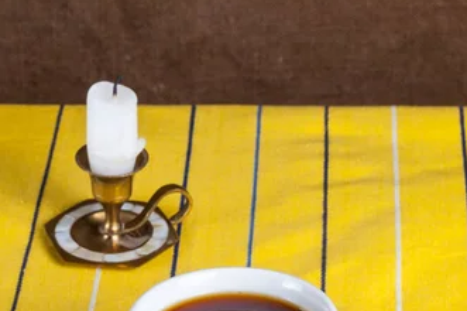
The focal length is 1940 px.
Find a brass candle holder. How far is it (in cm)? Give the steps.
Location: (116, 221)
Opposite edges: (48, 235), (191, 205)
Span in the image = √((191 − 48)² + (235 − 205)²) = 146 px
True span ≈ 7.1 cm
Distance from the camera = focal length × true span ÷ span in the image = 1940 × 7.1 ÷ 146 = 94.3 cm
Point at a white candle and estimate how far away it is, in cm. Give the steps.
Location: (112, 129)
Opposite edges: (109, 82), (114, 175)
Span in the image = √((114 − 109)² + (175 − 82)²) = 93 px
True span ≈ 4.5 cm
Distance from the camera = focal length × true span ÷ span in the image = 1940 × 4.5 ÷ 93 = 93.9 cm
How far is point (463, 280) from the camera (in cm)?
92.5
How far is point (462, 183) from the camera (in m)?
1.01
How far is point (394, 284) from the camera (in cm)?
92.2
